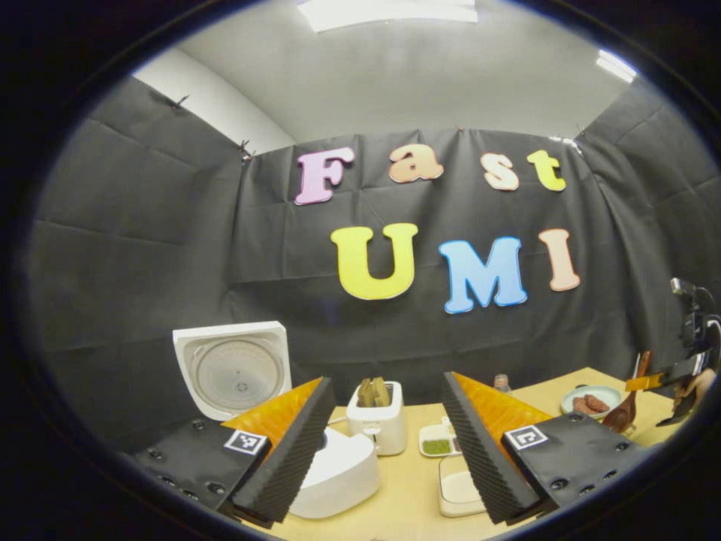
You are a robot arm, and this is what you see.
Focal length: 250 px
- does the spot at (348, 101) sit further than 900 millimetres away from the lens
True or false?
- True
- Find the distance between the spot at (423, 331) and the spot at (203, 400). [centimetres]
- Approximately 79.5 centimetres
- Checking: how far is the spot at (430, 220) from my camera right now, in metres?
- Approximately 0.951 metres
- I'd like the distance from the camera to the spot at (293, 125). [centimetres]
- Approximately 242.7 centimetres
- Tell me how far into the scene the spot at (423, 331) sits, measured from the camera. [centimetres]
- Approximately 88.9 centimetres
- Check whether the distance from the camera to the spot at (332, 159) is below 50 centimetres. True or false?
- False
